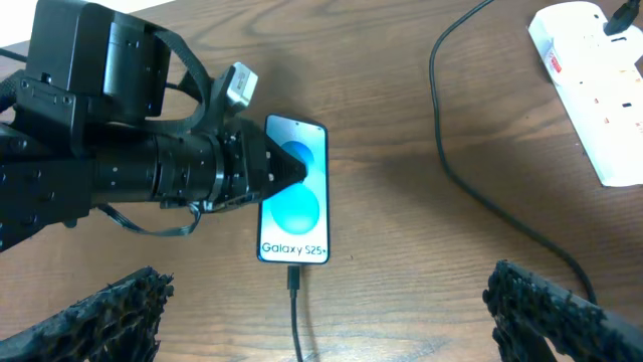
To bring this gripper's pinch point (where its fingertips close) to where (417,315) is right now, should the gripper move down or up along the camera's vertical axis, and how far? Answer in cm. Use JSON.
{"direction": "down", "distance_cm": 9.2}

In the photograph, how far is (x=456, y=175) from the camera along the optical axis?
1.108ft

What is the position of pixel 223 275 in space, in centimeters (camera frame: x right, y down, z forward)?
(-10.4, 10.4, 35.5)

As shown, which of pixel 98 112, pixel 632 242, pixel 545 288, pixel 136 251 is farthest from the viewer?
pixel 136 251

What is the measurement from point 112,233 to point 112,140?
24.6 centimetres

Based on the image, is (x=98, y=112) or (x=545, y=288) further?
(x=98, y=112)

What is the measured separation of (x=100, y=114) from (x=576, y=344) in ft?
0.791

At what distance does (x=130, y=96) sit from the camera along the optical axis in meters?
0.205

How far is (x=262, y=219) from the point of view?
0.333 m

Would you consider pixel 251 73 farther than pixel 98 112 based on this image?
Yes

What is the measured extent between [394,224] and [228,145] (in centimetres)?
18.2

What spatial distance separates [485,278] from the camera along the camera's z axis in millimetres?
300

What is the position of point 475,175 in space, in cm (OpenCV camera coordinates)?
(16.2, -0.4, 33.4)

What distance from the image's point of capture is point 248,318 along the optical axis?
334 millimetres

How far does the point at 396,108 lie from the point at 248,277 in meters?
0.252

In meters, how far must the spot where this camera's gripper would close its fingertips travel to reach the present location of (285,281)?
0.256

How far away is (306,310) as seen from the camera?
32.4 cm

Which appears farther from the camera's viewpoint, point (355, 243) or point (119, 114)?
point (355, 243)

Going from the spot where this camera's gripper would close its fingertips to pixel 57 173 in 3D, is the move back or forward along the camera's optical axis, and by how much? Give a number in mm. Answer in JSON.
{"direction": "forward", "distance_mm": 83}

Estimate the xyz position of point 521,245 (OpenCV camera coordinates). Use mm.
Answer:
(191, 62, 303)

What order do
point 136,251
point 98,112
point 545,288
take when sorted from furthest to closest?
1. point 136,251
2. point 98,112
3. point 545,288

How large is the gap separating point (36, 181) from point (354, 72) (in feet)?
1.099

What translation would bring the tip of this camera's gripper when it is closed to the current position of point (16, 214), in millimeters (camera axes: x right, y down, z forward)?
(-153, -17, 69)

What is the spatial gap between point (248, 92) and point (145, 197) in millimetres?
131

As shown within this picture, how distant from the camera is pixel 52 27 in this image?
0.610 ft

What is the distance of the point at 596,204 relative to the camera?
301 millimetres

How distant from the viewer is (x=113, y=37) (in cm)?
19.3
